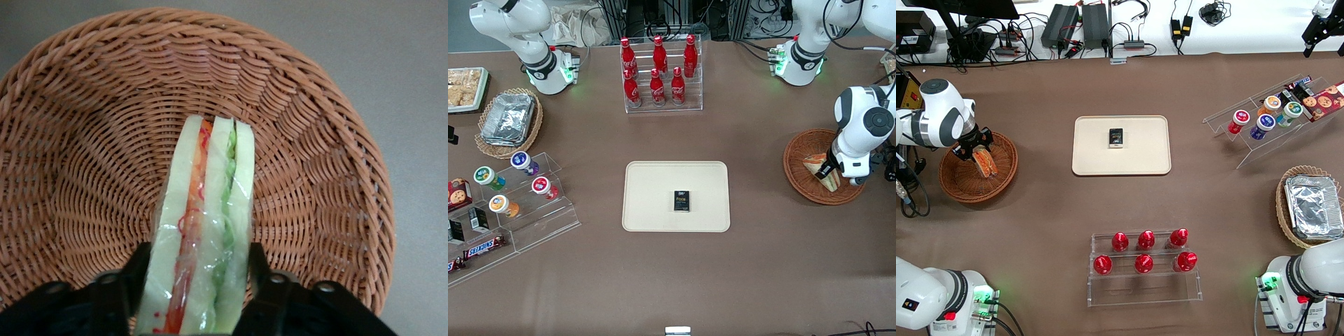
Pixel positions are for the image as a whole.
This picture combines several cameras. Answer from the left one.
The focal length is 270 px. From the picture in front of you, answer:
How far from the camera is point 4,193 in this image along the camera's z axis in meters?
0.20

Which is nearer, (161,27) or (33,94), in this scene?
(161,27)

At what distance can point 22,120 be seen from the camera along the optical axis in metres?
0.18

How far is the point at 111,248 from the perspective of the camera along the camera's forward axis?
0.23 meters

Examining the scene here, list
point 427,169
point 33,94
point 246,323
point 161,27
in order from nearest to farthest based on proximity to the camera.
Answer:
point 246,323 < point 161,27 < point 33,94 < point 427,169

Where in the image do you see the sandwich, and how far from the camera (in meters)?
(203, 231), 0.143 meters

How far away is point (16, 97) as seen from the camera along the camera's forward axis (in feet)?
0.56

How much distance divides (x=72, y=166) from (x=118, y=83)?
82 mm

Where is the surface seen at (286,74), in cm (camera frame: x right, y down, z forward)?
(3.6, -5.8, 16.1)

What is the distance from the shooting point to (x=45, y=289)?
10.2cm

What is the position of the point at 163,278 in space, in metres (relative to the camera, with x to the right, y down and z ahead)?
(-0.030, 0.051, 0.129)

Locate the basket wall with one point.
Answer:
(315, 175)

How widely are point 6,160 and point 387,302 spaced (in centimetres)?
31.7

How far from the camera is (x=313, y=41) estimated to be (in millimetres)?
203

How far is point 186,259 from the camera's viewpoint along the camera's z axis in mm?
135

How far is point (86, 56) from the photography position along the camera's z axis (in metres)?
0.17

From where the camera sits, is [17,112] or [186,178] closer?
[186,178]

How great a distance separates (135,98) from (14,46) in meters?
0.12

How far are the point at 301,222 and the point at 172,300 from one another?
0.12m
